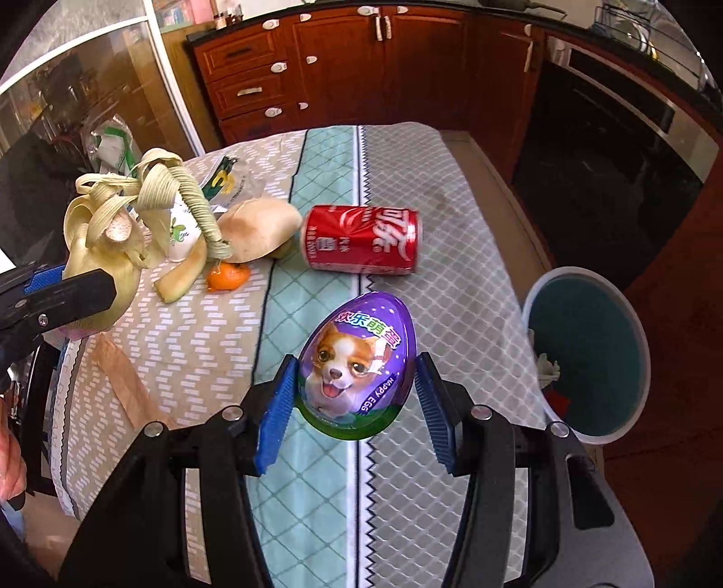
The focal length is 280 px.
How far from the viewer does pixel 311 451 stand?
0.556 feet

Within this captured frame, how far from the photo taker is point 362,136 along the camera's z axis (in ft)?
1.276

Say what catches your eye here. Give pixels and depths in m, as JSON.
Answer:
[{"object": "red soda can", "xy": [362, 240], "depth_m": 0.212}, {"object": "purple egg toy pack", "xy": [357, 362], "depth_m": 0.102}, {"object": "bin", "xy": [588, 348], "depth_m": 0.335}]

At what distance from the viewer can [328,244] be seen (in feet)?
0.710

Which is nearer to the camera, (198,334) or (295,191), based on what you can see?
(198,334)

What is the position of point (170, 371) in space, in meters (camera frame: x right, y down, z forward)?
(-0.174, 0.074, 0.209)

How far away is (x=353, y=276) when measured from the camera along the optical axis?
0.249m

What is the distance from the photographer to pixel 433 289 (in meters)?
0.232

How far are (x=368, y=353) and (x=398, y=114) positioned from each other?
4.384ft

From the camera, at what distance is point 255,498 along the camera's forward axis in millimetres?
151

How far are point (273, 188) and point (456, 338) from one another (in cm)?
27.9

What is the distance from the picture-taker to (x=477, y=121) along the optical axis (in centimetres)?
101.6

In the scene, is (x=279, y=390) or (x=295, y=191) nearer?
(x=279, y=390)

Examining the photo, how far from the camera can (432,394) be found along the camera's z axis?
0.087m

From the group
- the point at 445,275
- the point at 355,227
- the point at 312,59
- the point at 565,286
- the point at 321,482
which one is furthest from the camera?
the point at 312,59

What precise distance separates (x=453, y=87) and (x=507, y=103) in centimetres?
36.5

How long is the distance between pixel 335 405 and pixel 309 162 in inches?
13.65

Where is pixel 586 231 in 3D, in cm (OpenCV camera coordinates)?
(58.4, -15.4, 51.5)
